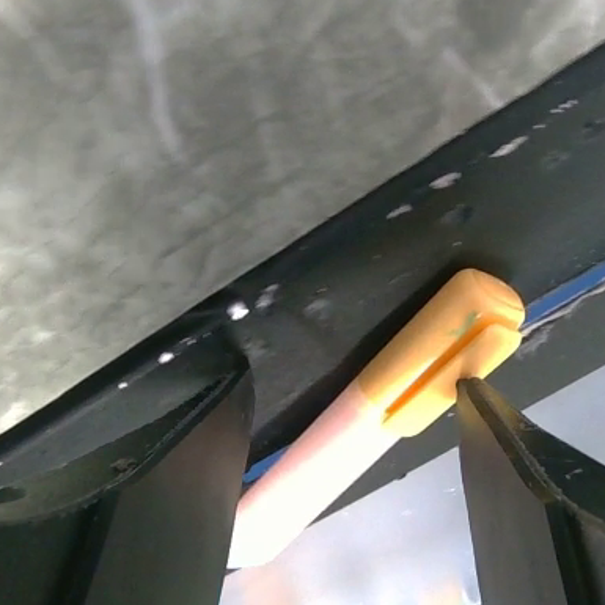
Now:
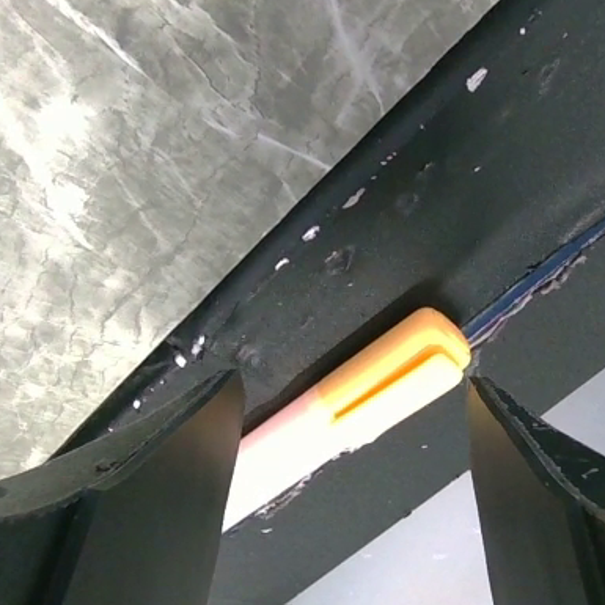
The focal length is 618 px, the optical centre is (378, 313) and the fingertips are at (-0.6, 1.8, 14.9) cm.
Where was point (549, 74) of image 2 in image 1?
out of view
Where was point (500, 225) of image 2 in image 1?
out of view
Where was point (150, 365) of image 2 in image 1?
[196, 313]
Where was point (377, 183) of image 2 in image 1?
[538, 133]
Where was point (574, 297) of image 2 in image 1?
out of view
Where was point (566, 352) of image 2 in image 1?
out of view
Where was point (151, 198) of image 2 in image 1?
[283, 108]
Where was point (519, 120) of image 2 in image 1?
out of view
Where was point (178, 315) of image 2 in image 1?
[255, 258]
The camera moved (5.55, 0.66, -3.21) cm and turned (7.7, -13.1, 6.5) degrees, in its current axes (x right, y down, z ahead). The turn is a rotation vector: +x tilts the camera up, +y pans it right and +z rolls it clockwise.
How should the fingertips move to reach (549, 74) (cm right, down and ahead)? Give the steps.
In image 1: out of view, so can't triangulate
Depth by eye ≈ 13.9 cm
Right of the camera = (x − centre x) × depth ÷ focal length = (549 − 378) × 13.9 ÷ 618 = 3.8 cm
Down from the camera = (y − centre y) × depth ÷ focal length = (74 − 313) × 13.9 ÷ 618 = -5.4 cm
From the fingertips = (right, down, depth) − fingertips = (3.8, -5.4, 13.9) − (-0.6, 1.8, 14.9) = (4.4, -7.2, -1.0) cm
Between the fingers? no
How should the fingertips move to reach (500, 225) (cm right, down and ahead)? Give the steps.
In image 1: out of view, so can't triangulate
Depth by eye ≈ 16.3 cm
Right of the camera = (x − centre x) × depth ÷ focal length = (500 − 378) × 16.3 ÷ 618 = 3.2 cm
Down from the camera = (y − centre y) × depth ÷ focal length = (225 − 313) × 16.3 ÷ 618 = -2.3 cm
From the fingertips = (right, down, depth) − fingertips = (3.2, -2.3, 16.3) − (-0.6, 1.8, 14.9) = (3.8, -4.1, 1.4) cm
Between the fingers? no
